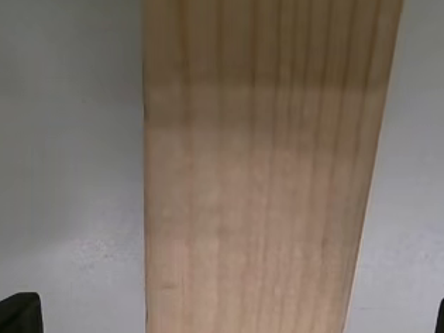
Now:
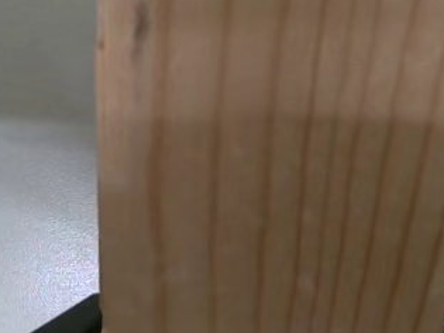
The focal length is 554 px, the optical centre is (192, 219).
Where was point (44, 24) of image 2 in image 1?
out of view
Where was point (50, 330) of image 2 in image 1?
on the gripper
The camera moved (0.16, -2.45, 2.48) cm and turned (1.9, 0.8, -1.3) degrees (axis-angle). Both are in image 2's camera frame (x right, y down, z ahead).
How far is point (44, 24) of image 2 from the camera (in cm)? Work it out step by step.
Match in image 1: out of view, so can't triangulate
Estimated depth ≈ 10.8 cm
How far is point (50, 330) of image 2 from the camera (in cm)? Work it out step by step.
Match in image 1: it moves with the camera, so can't triangulate
Estimated depth ≈ 8.7 cm
